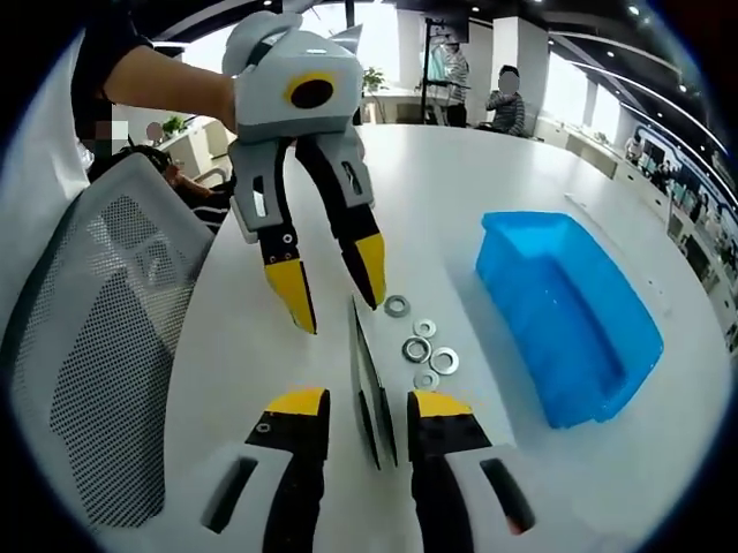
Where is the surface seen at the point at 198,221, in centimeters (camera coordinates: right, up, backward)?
(-20.7, 7.3, -23.5)

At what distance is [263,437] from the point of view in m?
0.064

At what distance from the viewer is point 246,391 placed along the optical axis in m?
0.132

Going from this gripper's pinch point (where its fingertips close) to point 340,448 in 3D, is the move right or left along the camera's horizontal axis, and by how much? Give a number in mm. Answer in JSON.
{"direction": "left", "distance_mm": 20}

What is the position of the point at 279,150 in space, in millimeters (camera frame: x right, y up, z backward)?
(-58, 84, -131)

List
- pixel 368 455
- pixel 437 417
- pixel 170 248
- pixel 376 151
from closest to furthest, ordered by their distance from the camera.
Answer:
pixel 437 417 < pixel 368 455 < pixel 170 248 < pixel 376 151

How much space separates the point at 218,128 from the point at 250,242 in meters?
4.124

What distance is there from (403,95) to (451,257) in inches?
87.02

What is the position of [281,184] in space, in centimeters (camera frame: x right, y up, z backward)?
(-5.5, 6.1, -13.7)

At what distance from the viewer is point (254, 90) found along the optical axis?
3.38 inches

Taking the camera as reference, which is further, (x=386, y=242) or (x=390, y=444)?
(x=386, y=242)

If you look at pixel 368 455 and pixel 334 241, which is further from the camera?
pixel 334 241

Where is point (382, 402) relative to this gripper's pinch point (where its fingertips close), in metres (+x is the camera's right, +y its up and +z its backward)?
(0.003, -0.008, -0.004)

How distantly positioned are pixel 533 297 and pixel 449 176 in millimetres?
271

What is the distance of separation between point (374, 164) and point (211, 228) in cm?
55.0

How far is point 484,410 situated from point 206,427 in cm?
17.7

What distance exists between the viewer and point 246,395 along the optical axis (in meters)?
0.130

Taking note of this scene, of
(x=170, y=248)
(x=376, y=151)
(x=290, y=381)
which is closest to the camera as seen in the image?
(x=290, y=381)

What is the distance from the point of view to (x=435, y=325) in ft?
0.540

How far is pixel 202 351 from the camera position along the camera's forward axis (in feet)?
0.489

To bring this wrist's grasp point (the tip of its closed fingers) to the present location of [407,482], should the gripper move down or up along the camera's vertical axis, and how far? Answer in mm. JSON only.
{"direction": "down", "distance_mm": 45}

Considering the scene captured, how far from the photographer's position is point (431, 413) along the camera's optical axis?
3.33 inches

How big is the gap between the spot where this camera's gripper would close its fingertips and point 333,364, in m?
0.036

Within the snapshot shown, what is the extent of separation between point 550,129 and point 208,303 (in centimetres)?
355.9

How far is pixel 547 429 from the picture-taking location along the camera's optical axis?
104mm

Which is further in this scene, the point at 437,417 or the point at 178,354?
the point at 178,354

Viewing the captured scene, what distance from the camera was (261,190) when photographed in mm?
128
